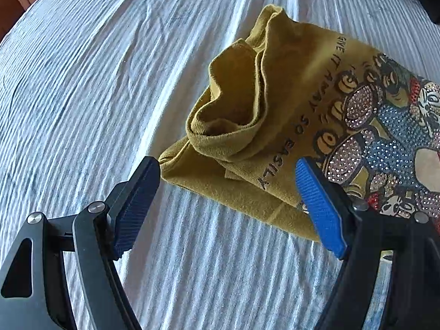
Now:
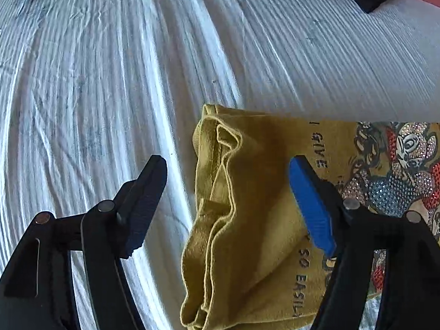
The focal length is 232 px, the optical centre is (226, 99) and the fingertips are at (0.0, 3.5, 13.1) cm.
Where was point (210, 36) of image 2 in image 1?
out of view
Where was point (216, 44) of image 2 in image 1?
out of view
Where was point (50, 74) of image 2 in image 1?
out of view
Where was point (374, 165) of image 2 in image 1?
[391, 92]
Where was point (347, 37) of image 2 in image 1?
[405, 26]
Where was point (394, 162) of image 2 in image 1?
[414, 104]
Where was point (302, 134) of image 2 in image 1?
[329, 35]
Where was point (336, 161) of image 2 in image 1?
[351, 54]
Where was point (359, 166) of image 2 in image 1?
[374, 78]
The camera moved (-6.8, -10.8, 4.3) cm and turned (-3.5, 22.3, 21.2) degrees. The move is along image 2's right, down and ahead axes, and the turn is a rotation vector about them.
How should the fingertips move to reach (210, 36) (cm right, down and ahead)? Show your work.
In image 1: out of view, so can't triangulate
Estimated depth ≈ 24.1 cm
Right of the camera ≈ -1.8 cm
Down from the camera ≈ -6.7 cm
Offset = (right, down, depth) - fingertips = (-1.8, -6.7, 24.1) - (0.0, 3.5, 13.1) = (-1.8, -10.2, 11.0) cm
Between the fingers? no
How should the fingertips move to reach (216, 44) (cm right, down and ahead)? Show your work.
In image 1: out of view, so can't triangulate
Estimated depth ≈ 23.6 cm
Right of the camera = (x - centre x) · depth / focal length = (216 - 226) · 23.6 / 232 = -1.0 cm
Down from the camera = (y - centre y) · depth / focal length = (44 - 99) · 23.6 / 232 = -5.6 cm
Offset = (right, down, depth) - fingertips = (-1.0, -5.6, 23.6) - (0.0, 3.5, 13.1) = (-1.0, -9.1, 10.5) cm
Between the fingers? no
